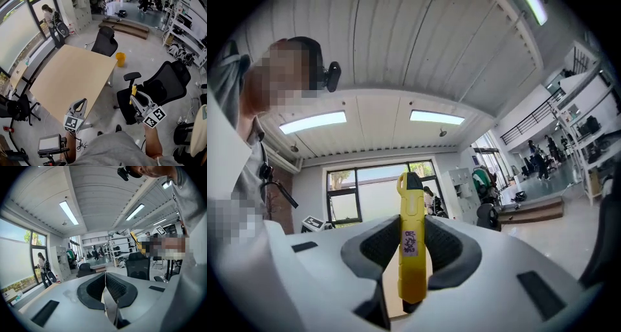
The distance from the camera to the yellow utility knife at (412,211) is 0.4 ft.
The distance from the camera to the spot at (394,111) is 5.7 ft.
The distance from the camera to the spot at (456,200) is 8.5 ft.
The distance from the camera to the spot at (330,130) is 5.4 ft.
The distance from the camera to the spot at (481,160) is 13.8 ft.
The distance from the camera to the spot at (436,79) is 4.2 ft.
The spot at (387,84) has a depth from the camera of 4.0 ft.
